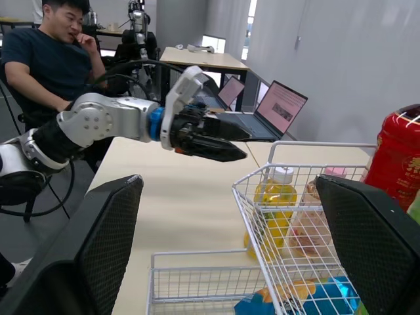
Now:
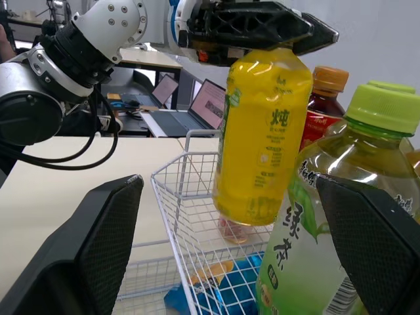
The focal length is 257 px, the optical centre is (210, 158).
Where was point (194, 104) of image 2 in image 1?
[260, 107]
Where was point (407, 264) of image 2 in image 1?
on the gripper
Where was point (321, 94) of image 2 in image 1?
out of view
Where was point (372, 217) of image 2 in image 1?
on the gripper
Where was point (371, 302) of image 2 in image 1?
on the gripper
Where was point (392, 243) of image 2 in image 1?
on the gripper
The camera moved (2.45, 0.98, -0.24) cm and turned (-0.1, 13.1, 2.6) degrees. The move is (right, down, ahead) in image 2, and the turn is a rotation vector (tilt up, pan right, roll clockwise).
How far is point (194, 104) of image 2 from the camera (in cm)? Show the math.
Match in image 1: (260, 107)
Lens distortion: small
Without the rotation = (260, 107) rotated by (0.1, -13.1, -2.6) degrees = (198, 107)
Shift in x = 198 - 194 = 4 px, too small to triangulate
Depth by eye: about 127.5 cm
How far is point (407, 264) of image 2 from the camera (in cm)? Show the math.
Match in image 1: it moves with the camera, so can't triangulate
Depth by eye: about 5.8 cm
